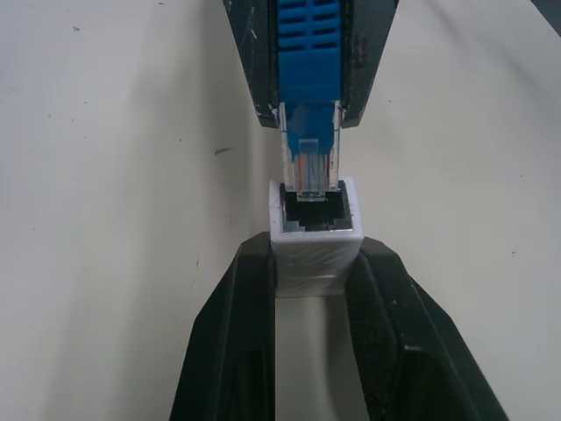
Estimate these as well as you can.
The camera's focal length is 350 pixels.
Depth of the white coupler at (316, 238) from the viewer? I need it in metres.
0.076
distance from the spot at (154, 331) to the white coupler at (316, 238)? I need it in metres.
0.053
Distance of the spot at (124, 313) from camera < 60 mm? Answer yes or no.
No
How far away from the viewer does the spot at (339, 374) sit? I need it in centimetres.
8.7
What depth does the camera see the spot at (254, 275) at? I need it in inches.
2.8
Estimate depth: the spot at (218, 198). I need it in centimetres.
11.5
